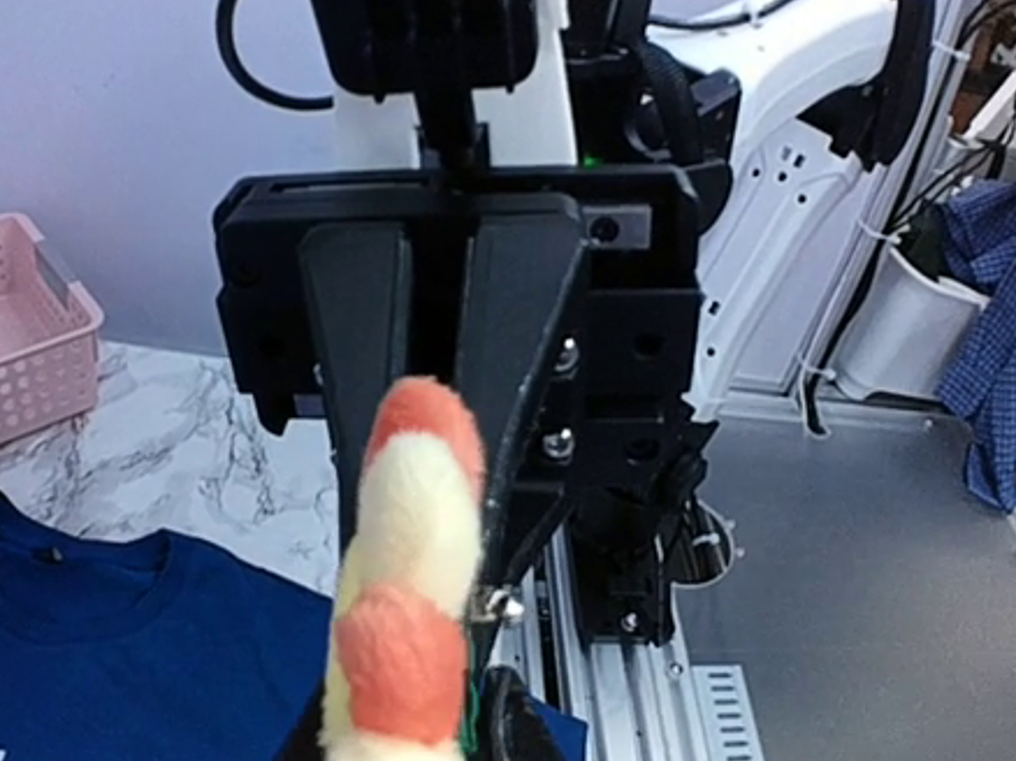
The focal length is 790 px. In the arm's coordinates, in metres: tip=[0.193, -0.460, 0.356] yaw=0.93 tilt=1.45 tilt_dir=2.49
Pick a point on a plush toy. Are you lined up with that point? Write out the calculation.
Plush toy: at (395, 671)
Going straight down, the gripper lands at: (419, 703)
Gap right in the picture ≈ -0.008 m
Gap up in the picture ≈ -0.020 m (measured in the arm's xy plane; from this camera angle, the point appears above the landing spot)
Picture right, in the arm's axes = (cos(yaw), sin(yaw)) = (cos(0.93), sin(0.93)) = (0.598, 0.802)
Picture up, in the arm's axes = (-sin(yaw), cos(yaw)) = (-0.802, 0.598)
Move = gap right * picture right + gap up * picture up = -0.008 * (0.598, 0.802) + (-0.020) * (-0.802, 0.598) = (0.011, -0.018) m
Target = tip + move = (0.193, -0.460) + (0.011, -0.018) = (0.204, -0.478) m
Distance to move = sqrt(0.011^2 + (-0.018)^2) = 0.021 m
Lined up (within 0.02 m)? 0.021 >= 0.02, so no
